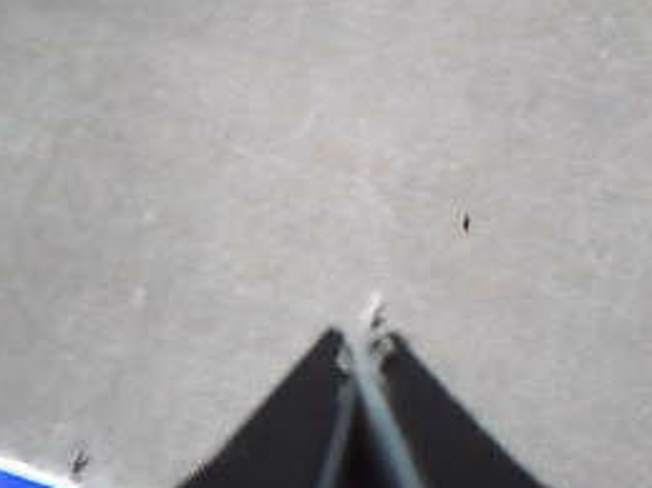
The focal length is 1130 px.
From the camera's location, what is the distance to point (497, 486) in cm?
9.4

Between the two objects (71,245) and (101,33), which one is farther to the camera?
(101,33)

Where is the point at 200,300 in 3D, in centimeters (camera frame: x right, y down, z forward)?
(-4.6, 2.1, 42.5)

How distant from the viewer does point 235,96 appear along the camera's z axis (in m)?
0.452

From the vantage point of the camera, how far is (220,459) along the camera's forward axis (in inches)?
3.86

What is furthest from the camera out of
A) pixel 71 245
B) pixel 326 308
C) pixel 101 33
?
pixel 101 33

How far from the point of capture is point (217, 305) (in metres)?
0.423

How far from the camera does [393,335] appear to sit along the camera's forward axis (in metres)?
0.398

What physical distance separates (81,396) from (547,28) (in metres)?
0.223

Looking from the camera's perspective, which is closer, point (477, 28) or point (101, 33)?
point (477, 28)

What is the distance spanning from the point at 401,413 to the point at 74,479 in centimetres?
32.5

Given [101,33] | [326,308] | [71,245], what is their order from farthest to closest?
[101,33] → [71,245] → [326,308]

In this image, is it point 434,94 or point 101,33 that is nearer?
point 434,94

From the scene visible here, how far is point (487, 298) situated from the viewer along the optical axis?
40.4 centimetres

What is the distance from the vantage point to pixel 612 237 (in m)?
0.402

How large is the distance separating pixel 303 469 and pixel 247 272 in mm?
330

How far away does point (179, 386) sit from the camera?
41.5 cm

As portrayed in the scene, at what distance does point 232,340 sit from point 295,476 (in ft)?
1.063

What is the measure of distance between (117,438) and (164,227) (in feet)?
0.261

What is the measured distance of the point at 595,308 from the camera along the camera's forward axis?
15.55 inches

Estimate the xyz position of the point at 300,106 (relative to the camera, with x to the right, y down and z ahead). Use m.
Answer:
(-0.010, -0.054, 0.445)

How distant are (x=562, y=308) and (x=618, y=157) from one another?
61 millimetres

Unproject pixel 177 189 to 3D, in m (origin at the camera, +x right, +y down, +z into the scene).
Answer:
(-0.058, -0.021, 0.442)
